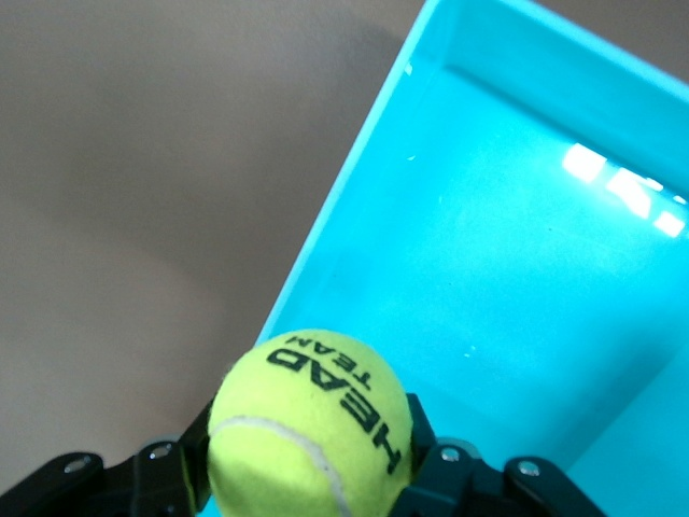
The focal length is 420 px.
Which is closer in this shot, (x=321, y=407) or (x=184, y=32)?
(x=321, y=407)

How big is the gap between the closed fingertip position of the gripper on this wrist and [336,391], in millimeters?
55

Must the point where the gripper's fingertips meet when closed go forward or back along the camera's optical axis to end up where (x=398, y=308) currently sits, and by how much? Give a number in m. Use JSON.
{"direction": "forward", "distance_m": 0.125}

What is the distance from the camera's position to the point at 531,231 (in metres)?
0.260

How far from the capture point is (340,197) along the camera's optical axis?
0.525 ft

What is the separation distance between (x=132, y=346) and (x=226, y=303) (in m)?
0.095

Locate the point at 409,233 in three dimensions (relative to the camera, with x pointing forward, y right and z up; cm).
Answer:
(27.3, 4.1, 1.8)

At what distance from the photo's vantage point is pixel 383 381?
128 mm

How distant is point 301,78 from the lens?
25.5 centimetres

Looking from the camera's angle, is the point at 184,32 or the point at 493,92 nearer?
the point at 493,92

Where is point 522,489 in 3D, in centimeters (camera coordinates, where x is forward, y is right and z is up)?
(9.9, 4.2, -5.5)

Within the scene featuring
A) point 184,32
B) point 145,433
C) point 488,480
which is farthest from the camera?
point 145,433

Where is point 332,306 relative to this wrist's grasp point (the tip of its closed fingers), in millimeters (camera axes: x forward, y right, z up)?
(133, 0, 27)

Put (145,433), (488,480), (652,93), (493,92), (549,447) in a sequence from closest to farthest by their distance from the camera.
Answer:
1. (488,480)
2. (652,93)
3. (493,92)
4. (549,447)
5. (145,433)

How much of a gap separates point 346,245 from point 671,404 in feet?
0.740

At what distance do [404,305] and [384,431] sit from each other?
175 mm

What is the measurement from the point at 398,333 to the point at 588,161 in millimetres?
161

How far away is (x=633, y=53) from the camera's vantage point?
22.5 centimetres

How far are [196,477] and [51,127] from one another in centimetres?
28.4

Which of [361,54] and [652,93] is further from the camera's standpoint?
[361,54]

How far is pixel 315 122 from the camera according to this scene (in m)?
0.262

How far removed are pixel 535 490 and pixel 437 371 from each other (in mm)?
204

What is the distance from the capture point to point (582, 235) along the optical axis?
0.256 m

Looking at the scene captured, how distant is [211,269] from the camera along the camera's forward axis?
303 mm

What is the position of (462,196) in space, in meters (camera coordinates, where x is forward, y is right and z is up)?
(0.261, 0.072, 0.040)

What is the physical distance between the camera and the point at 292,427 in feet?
0.351

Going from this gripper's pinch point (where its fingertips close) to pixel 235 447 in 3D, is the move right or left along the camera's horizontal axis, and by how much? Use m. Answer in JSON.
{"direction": "left", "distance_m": 0.019}
